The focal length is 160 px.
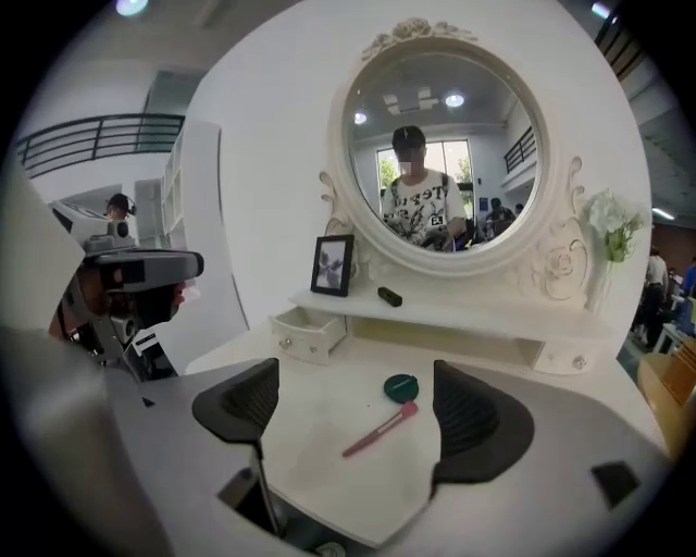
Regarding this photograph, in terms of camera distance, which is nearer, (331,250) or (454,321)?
(454,321)

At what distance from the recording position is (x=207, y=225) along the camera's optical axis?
0.838m

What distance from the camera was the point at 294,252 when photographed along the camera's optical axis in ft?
2.085

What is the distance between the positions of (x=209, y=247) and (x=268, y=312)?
59.7 centimetres

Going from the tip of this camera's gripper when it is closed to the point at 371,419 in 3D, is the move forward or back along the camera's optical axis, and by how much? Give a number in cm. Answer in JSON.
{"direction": "forward", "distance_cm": 8.7}

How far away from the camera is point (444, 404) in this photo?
66mm

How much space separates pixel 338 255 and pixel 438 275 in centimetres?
24.7

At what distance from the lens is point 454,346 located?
1.036ft

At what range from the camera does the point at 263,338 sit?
407 mm

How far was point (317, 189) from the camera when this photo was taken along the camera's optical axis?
499 mm

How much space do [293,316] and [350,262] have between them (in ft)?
0.682

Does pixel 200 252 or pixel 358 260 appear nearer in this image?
pixel 358 260

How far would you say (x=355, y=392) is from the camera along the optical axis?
24.3 centimetres

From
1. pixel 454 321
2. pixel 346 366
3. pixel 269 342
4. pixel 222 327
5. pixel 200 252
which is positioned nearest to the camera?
pixel 454 321

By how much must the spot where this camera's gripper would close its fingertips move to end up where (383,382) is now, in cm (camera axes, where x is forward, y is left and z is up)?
(15.1, -6.3, -12.5)

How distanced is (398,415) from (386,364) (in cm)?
10.8

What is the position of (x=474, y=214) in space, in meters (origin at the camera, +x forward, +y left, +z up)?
(0.316, -0.289, 0.153)

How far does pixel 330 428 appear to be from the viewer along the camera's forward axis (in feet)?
0.606

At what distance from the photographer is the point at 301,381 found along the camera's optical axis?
0.888 feet

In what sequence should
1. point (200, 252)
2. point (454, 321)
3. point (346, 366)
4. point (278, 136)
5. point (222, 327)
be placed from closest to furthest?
point (454, 321) < point (346, 366) < point (278, 136) < point (200, 252) < point (222, 327)

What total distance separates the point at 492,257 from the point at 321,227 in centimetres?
48.3

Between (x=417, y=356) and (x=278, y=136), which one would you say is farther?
(x=278, y=136)

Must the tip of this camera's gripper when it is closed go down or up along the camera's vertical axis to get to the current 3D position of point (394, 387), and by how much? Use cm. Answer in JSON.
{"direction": "down", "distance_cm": 11.8}

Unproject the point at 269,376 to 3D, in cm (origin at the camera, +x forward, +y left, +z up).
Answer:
(7.0, 4.1, -4.8)

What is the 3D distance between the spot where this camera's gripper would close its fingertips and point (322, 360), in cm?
23.1

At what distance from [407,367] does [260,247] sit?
797 millimetres

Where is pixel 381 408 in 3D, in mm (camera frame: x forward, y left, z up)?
(209, -46, -193)
